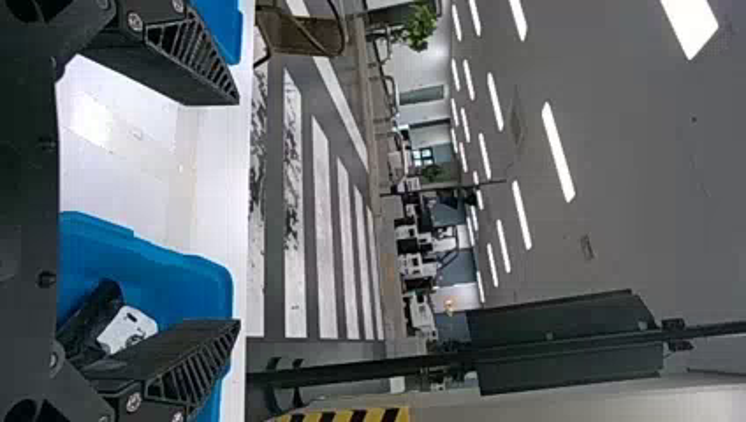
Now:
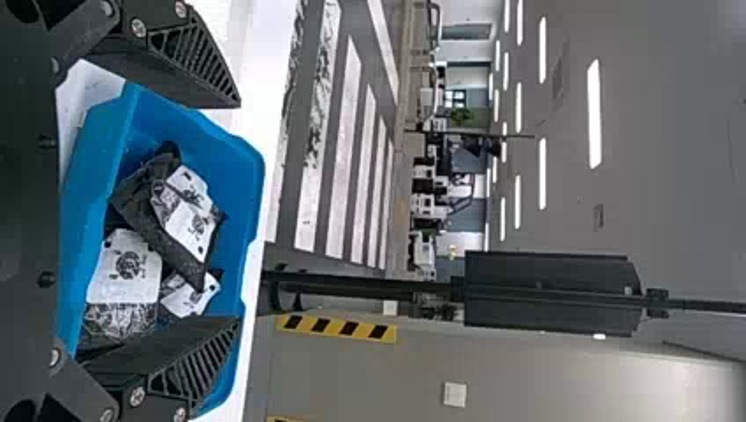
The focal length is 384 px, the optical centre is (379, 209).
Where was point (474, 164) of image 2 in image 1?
[453, 216]
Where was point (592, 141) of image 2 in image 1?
[561, 176]
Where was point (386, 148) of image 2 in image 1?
[365, 216]
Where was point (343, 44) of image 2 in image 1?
[308, 126]
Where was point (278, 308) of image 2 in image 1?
[277, 410]
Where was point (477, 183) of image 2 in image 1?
[460, 234]
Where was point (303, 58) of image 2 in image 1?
[270, 144]
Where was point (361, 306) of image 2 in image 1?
[366, 388]
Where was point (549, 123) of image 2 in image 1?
[517, 166]
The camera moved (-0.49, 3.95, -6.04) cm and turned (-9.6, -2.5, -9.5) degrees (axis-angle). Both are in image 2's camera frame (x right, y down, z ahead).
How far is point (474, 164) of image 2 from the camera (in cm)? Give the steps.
Match in image 1: (453, 216)
Lens distortion: small
With the camera's turn undone = (453, 216) rotated by (9.6, 2.5, 9.5) degrees = (474, 165)
Parallax in y = 165 - 164 = 1 px, too small to triangulate
Estimated depth ~ 935.2 cm
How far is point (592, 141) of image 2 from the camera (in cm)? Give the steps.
Match in image 1: (561, 176)
Lens distortion: small
With the camera's turn undone = (561, 176) rotated by (9.6, 2.5, 9.5) degrees = (595, 142)
Parallax in x = 595 - 592 = 3 px, too small to triangulate
Estimated depth ~ 440.4 cm
